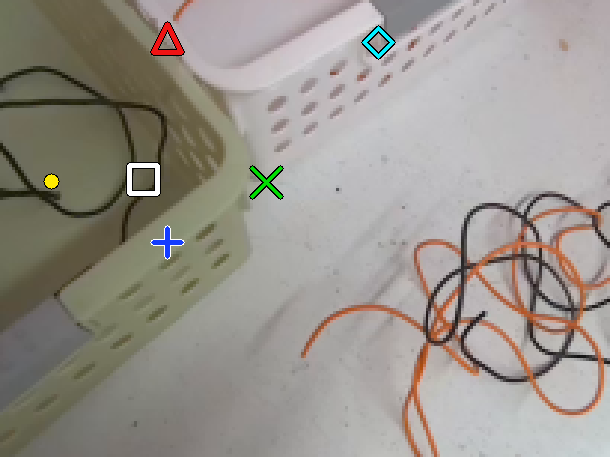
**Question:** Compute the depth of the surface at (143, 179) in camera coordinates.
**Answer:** The depth is 26.1 cm.

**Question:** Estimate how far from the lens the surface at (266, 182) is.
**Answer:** 26.0 cm, roughly.

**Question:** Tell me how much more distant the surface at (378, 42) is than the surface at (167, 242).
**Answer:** It's 3.5 cm farther away.

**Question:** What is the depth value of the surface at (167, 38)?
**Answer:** 18.7 cm from the camera.

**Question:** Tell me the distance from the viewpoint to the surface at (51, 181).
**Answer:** The depth is 26.4 cm.

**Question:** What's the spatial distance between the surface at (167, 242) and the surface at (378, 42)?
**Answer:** approx 10.2 cm

